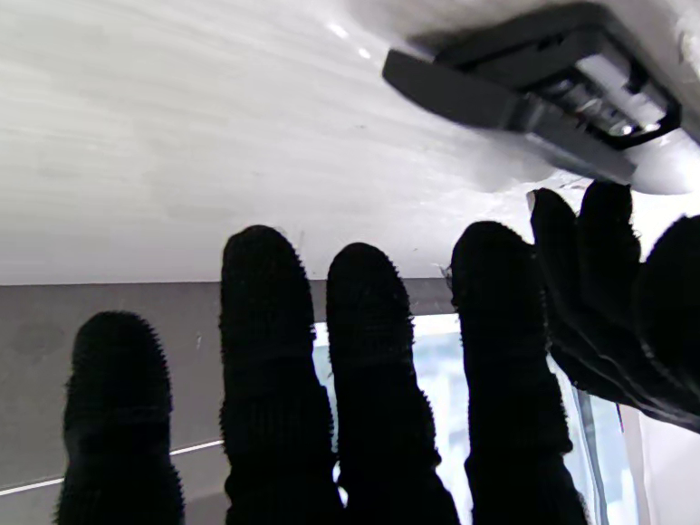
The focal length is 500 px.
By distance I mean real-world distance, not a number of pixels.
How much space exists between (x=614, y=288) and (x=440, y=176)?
0.079m

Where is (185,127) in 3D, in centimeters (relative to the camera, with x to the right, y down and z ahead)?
(-4.1, -3.4, 13.6)

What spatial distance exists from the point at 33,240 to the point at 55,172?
0.360 feet

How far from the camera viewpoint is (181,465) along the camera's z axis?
44.1 centimetres

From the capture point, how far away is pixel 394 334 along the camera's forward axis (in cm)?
9.4

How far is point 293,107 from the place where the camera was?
127 millimetres

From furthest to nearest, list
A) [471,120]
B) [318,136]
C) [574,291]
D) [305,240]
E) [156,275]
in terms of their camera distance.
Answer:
[156,275] > [305,240] > [574,291] > [318,136] > [471,120]

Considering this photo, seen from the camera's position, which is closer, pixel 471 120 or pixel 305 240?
pixel 471 120

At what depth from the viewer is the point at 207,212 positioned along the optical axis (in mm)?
223

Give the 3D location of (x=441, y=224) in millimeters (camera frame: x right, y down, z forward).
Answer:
(57, -23, 303)

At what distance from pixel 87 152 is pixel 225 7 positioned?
0.264 ft

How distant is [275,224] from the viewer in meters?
0.260

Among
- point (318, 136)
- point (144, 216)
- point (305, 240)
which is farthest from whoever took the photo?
point (305, 240)

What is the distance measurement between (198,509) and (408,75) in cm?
45.0

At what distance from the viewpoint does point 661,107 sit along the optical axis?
11.2cm

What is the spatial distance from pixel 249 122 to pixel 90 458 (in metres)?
0.085

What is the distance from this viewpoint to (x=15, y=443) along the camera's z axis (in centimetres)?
37.4

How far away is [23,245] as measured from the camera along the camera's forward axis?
0.260 metres

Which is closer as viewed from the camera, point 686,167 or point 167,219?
point 686,167

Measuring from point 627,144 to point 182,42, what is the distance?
0.361 feet

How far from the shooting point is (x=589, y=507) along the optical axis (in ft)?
2.728

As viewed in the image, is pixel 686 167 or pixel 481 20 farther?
pixel 686 167

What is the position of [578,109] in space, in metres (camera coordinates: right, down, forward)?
(0.051, -0.034, 0.106)
